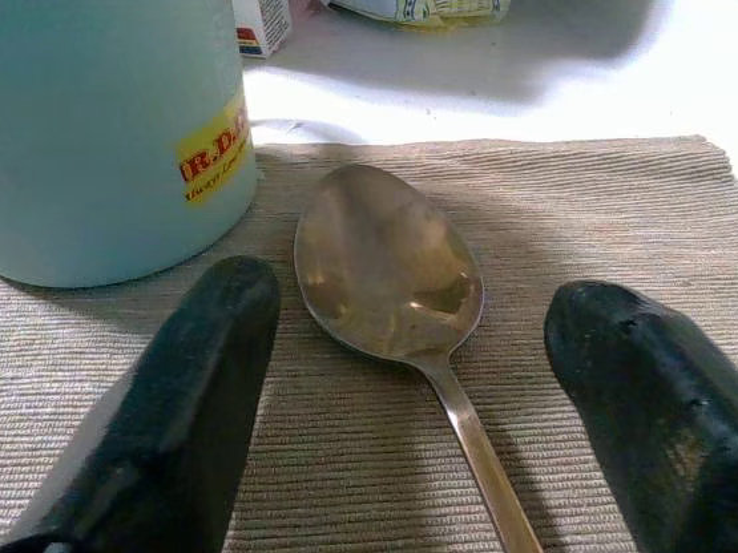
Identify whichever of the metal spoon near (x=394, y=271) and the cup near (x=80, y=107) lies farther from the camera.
The metal spoon is more distant.
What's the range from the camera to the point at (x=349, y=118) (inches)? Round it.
Estimated at 7 in.
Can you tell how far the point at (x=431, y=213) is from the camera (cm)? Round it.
It's 13 cm away.
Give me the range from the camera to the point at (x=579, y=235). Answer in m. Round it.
0.13 m.
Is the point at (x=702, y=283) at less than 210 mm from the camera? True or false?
true
